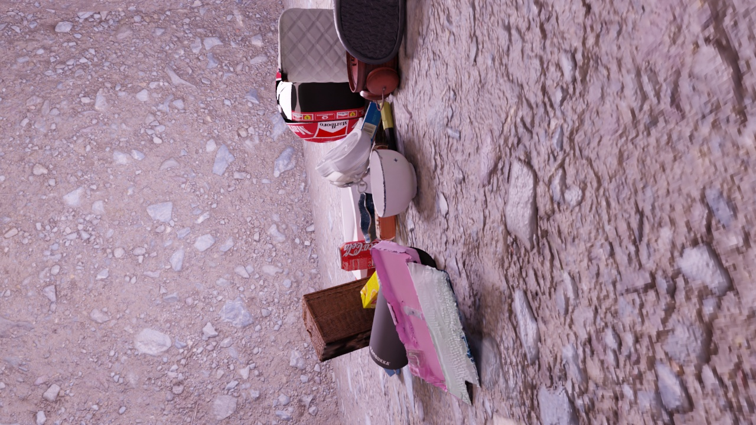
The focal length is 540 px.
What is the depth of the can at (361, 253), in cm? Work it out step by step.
Edges: (341, 268), (378, 241)
True size ≈ 10.1 cm
Apparent size = √((378 − 341)² + (268 − 241)²) = 46 px
Distance from the camera = focal length × true size / apparent size = 540 × 10.1 / 46 = 118.6 cm
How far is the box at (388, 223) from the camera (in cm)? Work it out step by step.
Edges: (383, 144), (385, 240)
True size ≈ 18.4 cm
Apparent size = √((385 − 383)² + (240 − 144)²) = 96 px
Distance from the camera = focal length × true size / apparent size = 540 × 18.4 / 96 = 103.5 cm
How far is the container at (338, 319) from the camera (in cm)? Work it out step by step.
Edges: (306, 328), (374, 309)
True size ≈ 14.8 cm
Apparent size = √((374 − 306)² + (328 − 309)²) = 71 px
Distance from the camera = focal length × true size / apparent size = 540 × 14.8 / 71 = 112.6 cm
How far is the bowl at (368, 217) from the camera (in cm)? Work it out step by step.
Edges: (365, 192), (370, 241)
True size ≈ 10.3 cm
Apparent size = √((370 − 365)² + (241 − 192)²) = 49 px
Distance from the camera = focal length × true size / apparent size = 540 × 10.3 / 49 = 113.5 cm
